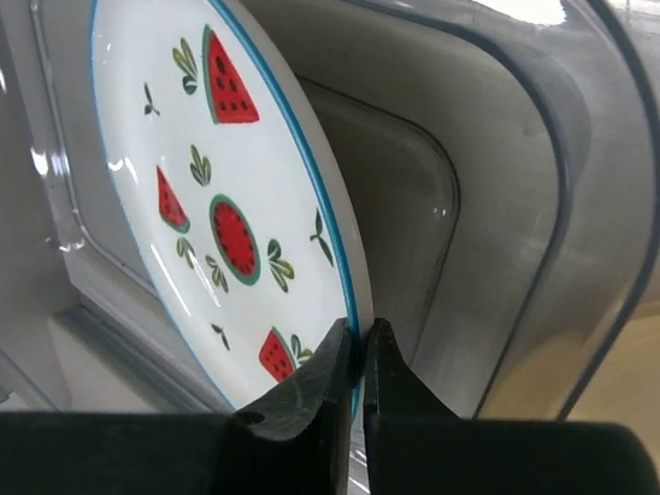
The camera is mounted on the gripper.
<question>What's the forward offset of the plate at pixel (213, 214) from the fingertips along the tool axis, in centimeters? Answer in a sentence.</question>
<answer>It's 7.5 cm.</answer>
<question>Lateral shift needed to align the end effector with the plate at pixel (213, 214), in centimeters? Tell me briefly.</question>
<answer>Probably 7.1 cm to the left.</answer>
